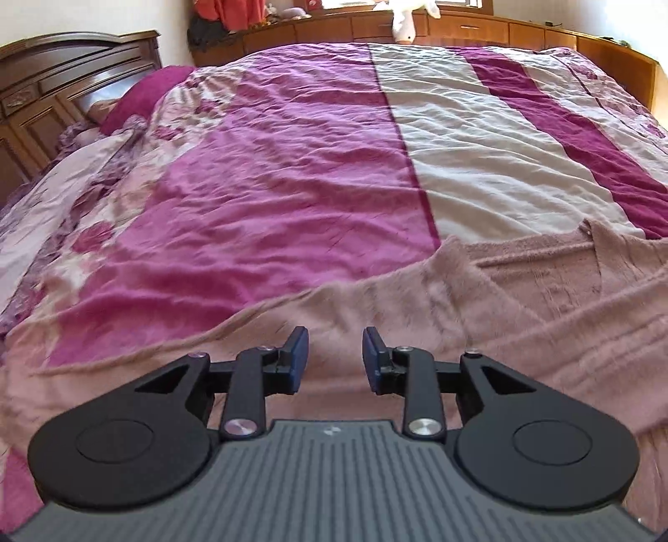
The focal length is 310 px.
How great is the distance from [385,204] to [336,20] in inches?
80.97

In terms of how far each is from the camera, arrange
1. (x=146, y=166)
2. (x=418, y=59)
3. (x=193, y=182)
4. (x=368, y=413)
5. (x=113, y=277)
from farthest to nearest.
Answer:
(x=418, y=59), (x=146, y=166), (x=193, y=182), (x=113, y=277), (x=368, y=413)

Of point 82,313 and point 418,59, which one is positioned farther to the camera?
point 418,59

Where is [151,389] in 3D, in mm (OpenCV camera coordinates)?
(-53, 37, 74)

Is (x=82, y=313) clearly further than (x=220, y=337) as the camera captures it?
Yes

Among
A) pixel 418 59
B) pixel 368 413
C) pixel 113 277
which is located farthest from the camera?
pixel 418 59

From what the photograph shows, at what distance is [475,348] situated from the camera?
196 millimetres

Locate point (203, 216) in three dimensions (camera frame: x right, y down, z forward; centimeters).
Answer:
(-17.2, -6.0, 38.5)

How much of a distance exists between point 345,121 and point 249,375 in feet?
1.835

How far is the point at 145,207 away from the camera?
449 millimetres

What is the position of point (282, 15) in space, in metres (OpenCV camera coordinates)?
(-0.388, -1.867, 1.795)

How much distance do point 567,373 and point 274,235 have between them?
0.298 meters

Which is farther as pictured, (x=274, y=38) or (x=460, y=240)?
(x=274, y=38)

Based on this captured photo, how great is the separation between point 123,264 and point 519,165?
0.541 m

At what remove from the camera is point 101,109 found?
0.816m

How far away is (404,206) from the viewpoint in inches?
13.38

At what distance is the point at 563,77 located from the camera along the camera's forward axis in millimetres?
659

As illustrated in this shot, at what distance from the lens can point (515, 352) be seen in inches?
7.37

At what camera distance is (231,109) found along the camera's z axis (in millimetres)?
764

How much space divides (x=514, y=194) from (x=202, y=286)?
0.366m

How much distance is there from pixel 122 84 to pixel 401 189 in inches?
61.39

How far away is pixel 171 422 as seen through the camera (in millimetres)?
56

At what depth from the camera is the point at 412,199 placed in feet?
1.116
